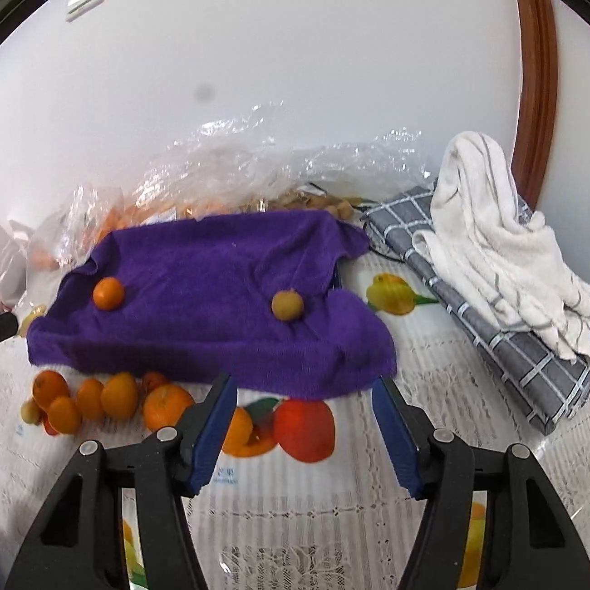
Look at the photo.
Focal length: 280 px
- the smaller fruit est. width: 2.9 centimetres.
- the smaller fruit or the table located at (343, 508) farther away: The smaller fruit.
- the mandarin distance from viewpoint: 25.4 centimetres.
